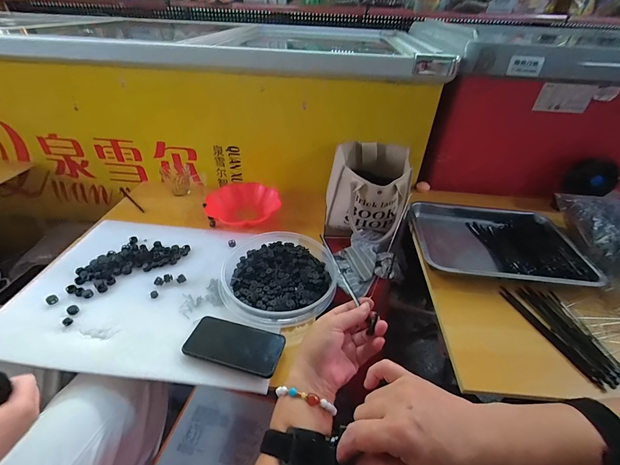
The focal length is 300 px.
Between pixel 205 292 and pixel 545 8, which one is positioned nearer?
pixel 205 292

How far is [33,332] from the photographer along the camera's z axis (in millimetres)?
519

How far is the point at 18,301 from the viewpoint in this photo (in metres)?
0.563

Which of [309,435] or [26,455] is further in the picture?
[26,455]

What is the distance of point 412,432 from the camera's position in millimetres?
232

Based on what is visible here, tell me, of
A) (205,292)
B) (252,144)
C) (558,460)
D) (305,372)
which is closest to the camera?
(558,460)

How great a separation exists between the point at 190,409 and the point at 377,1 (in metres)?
2.340

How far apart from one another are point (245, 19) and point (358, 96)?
4.872 ft

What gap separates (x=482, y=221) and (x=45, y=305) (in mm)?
967

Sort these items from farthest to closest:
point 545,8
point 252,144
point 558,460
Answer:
point 545,8 > point 252,144 > point 558,460

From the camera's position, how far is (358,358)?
1.230 feet

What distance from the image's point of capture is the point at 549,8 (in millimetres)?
1986

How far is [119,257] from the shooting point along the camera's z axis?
641mm

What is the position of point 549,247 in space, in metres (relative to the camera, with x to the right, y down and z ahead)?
(0.525, 0.032, 0.652)

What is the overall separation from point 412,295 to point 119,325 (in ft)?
3.228

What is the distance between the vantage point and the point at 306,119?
3.279ft

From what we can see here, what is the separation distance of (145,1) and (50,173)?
1526 millimetres

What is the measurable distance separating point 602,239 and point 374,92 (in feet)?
2.077

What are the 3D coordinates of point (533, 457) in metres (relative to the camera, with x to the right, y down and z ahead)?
(0.168, 0.168, 0.223)

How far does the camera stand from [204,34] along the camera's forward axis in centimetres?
191.6

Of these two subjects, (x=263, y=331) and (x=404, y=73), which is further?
(x=404, y=73)

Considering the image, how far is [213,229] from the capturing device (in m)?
0.766

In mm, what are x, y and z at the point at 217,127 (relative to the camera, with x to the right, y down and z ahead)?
(-327, -371, 1055)
